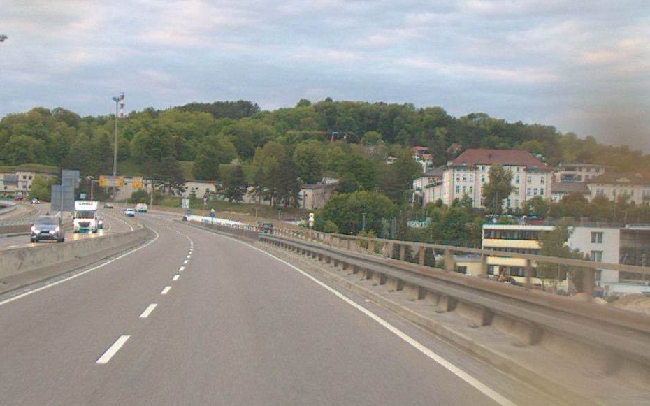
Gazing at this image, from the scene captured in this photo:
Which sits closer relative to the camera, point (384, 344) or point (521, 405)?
point (521, 405)

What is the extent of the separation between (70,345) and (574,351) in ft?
19.8

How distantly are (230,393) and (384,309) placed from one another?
1015 centimetres

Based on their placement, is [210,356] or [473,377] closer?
[473,377]

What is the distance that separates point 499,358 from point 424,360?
87 cm

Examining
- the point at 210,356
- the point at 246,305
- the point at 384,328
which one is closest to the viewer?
the point at 210,356

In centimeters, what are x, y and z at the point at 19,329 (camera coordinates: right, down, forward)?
(-431, 170, 1568)

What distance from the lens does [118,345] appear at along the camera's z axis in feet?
45.5

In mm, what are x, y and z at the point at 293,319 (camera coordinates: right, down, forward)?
(-513, 1769, 17923)

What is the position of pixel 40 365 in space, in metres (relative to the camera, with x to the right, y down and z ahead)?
(-2.99, 1.63, 11.73)

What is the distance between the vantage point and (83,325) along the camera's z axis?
1627 cm

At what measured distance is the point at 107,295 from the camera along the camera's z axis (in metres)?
22.9

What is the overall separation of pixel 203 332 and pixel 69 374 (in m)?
4.65

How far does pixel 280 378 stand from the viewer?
1101cm

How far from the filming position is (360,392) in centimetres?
1023

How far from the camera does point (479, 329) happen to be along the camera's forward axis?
14712 mm

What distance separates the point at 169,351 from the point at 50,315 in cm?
567

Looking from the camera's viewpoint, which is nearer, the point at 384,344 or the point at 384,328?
the point at 384,344

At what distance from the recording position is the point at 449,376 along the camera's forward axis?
1138cm

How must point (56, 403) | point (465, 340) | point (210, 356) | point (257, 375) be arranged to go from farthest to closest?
point (465, 340) > point (210, 356) > point (257, 375) > point (56, 403)

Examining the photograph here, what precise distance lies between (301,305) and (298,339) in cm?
639

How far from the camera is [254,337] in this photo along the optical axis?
1506 cm

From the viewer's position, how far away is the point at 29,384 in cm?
1036
